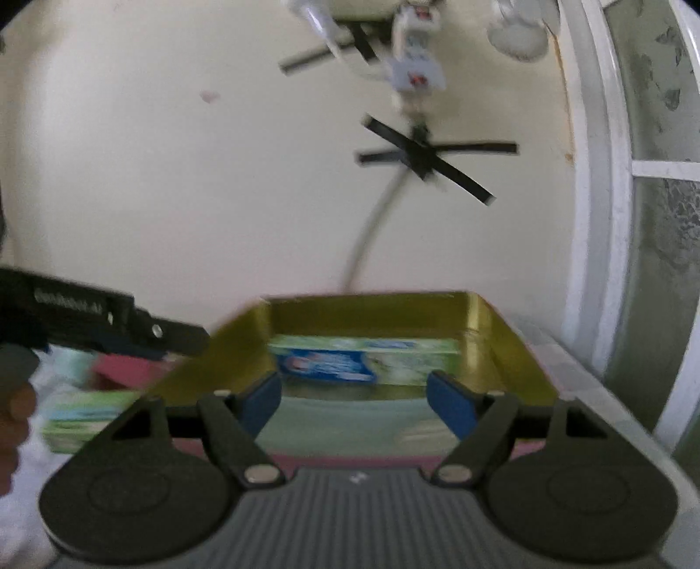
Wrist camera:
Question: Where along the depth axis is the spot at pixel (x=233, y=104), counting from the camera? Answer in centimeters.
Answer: 40.1 cm

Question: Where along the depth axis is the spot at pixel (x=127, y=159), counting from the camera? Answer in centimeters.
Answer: 42.8 cm

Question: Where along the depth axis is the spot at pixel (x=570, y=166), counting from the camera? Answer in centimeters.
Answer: 40.4 cm

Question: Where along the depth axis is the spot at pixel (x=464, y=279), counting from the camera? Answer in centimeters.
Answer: 47.4 cm

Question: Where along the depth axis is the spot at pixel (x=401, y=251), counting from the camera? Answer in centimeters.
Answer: 46.5 cm

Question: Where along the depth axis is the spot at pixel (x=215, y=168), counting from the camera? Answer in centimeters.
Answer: 43.5 cm

